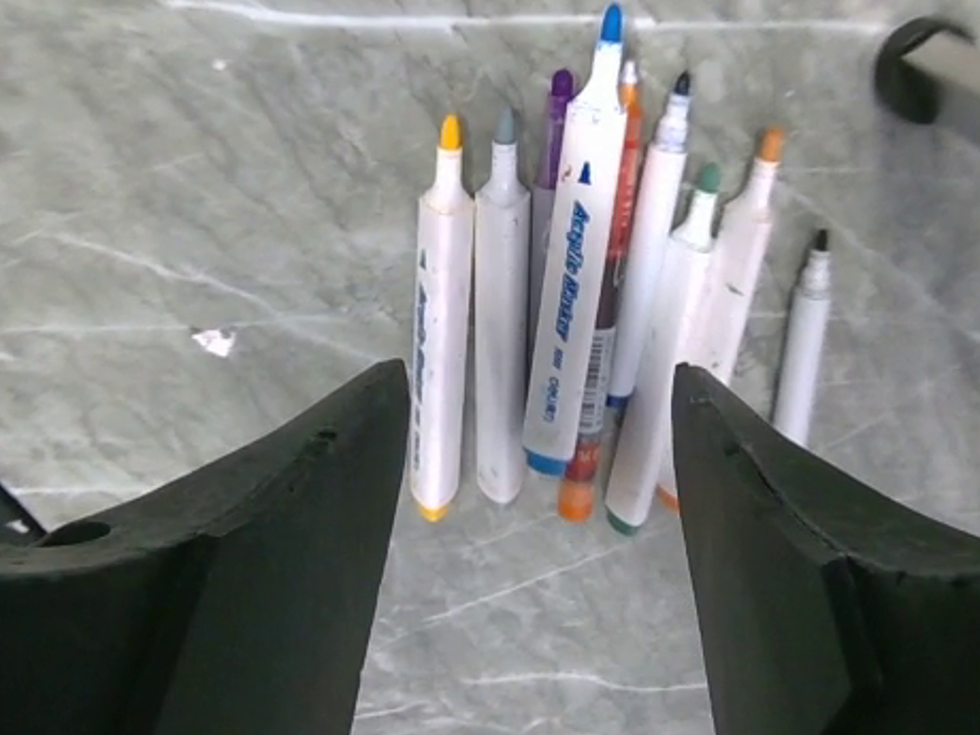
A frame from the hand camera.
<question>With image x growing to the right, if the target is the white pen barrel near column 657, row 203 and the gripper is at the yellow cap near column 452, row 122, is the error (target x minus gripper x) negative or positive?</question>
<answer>Positive</answer>
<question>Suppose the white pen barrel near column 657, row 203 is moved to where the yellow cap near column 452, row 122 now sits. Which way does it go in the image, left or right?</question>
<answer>Left</answer>
